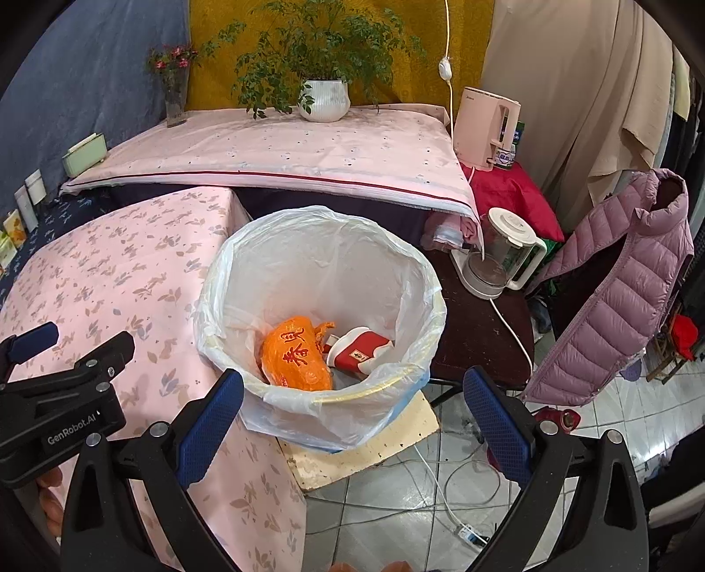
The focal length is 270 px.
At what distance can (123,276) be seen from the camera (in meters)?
0.279

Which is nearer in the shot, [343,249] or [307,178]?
[343,249]

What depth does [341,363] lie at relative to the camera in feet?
1.263

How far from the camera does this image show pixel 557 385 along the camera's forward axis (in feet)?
1.659

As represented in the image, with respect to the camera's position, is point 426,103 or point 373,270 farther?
point 426,103

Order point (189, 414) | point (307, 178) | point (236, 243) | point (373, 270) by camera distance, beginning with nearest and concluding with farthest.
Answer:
point (189, 414) → point (236, 243) → point (373, 270) → point (307, 178)

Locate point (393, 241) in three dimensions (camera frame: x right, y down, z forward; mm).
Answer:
(47, -66, 325)

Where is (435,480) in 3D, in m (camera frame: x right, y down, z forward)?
(0.276, 0.629, 0.746)

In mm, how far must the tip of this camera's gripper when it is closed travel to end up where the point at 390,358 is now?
230

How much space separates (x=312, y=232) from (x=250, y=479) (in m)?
0.302

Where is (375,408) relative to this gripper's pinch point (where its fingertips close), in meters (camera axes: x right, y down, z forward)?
(0.016, 0.056, 0.084)

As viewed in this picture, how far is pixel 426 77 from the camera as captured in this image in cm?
69.0

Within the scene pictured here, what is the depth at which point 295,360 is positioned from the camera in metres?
0.339

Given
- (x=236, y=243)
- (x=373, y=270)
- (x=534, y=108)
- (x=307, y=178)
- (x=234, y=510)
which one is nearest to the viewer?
(x=234, y=510)

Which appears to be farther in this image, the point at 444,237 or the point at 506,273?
the point at 506,273

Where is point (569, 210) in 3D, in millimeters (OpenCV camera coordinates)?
(803, -322, 751)

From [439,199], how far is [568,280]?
521 mm

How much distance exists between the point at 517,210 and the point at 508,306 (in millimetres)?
282

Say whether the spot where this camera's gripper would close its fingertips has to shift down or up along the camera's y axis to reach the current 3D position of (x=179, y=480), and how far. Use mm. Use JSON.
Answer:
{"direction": "down", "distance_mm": 17}

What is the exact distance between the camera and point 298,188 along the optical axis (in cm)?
43.3

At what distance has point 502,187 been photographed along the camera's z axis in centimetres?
64.5

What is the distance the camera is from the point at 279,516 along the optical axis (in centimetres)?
20.5

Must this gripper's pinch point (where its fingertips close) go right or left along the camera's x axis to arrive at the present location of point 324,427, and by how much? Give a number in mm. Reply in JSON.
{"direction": "left", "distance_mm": 26}

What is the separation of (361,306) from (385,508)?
72.1 cm

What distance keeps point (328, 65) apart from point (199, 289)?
79.5 centimetres

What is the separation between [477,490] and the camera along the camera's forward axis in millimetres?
713

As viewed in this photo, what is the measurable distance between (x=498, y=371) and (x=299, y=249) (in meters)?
0.493
